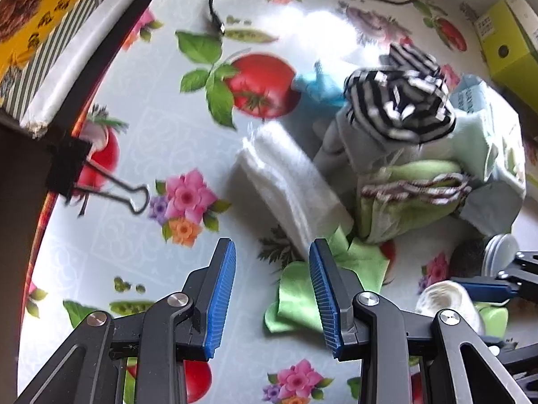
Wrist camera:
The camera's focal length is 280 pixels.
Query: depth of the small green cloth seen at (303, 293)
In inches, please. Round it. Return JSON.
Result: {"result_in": 8}
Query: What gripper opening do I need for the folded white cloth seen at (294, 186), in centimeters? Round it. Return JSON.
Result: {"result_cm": 5}
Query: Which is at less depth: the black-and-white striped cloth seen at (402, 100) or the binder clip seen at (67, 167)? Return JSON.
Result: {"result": "black-and-white striped cloth"}
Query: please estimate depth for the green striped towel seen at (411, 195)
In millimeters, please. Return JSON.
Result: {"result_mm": 190}
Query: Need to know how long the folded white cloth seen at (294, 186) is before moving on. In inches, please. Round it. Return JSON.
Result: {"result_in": 4}
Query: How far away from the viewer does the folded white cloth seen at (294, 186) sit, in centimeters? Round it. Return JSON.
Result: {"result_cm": 19}
